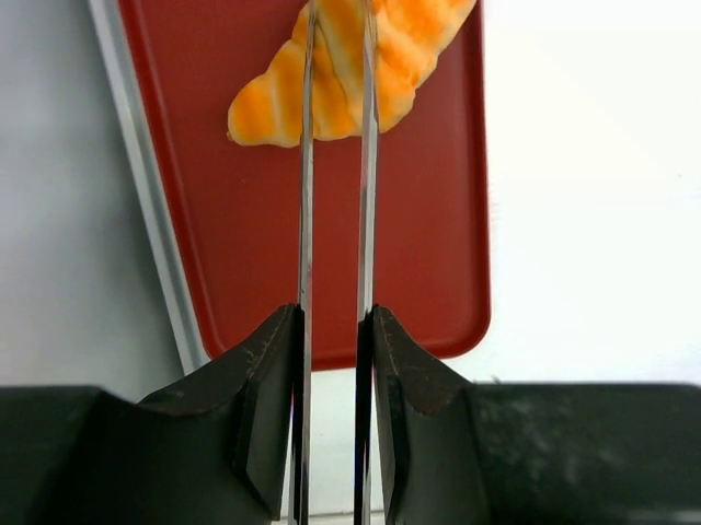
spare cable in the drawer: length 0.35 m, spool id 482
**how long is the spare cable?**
The spare cable is 0.35 m long.

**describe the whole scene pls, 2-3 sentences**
A red tray with rounded corners sits between a grey surface on the left and a bright white one on the right. An orange and cream croissant-shaped item lies toward the top of the tray, partly cut off by the frame. Two thin metal gripper fingers on black mounts extend up from the bottom of the view and over the item.

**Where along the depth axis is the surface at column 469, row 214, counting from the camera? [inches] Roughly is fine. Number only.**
12

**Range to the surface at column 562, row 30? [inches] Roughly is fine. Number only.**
11

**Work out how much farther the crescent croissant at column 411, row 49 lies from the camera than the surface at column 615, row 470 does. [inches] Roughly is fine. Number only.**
7

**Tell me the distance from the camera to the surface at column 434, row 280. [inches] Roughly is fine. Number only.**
13

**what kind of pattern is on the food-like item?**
It has alternating orange and pale cream bands with ridges between them.

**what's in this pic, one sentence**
A gripper's two long metal fingers reach over a red tray holding an orange and cream croissant-like item.

